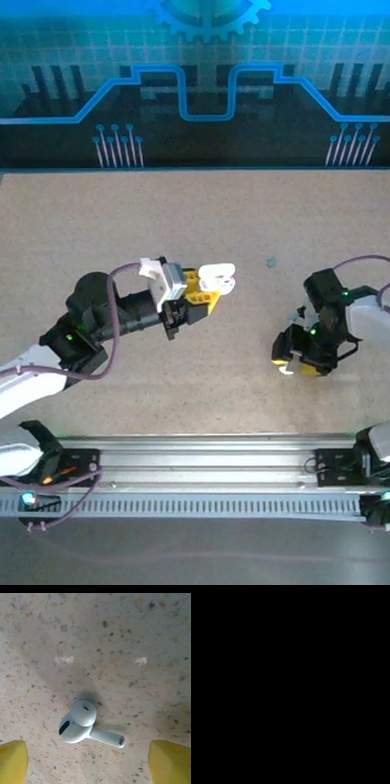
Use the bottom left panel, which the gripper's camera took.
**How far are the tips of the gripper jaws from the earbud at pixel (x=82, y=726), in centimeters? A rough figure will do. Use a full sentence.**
The distance separating the earbud at pixel (x=82, y=726) from the fingertips is 1 centimeter.

